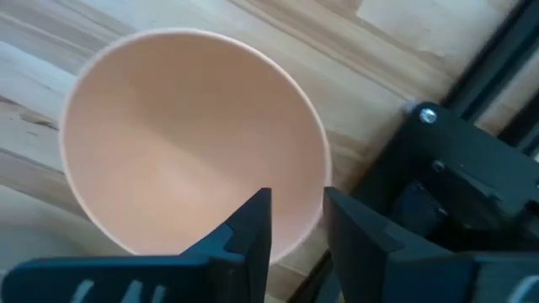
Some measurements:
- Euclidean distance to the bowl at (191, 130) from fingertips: 14cm
